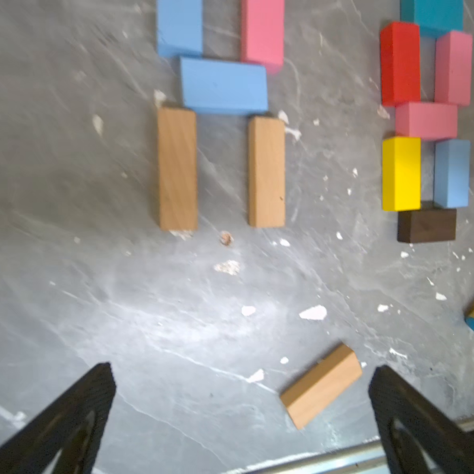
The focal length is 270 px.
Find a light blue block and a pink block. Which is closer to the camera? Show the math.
Light blue block: pixel (170, 40), depth ~ 17.1 cm
Pink block: pixel (454, 43), depth ~ 24.4 cm
Depths: 17.1 < 24.4
Closer: light blue block
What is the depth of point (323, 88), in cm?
22.3
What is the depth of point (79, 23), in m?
0.167
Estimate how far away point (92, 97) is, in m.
0.172
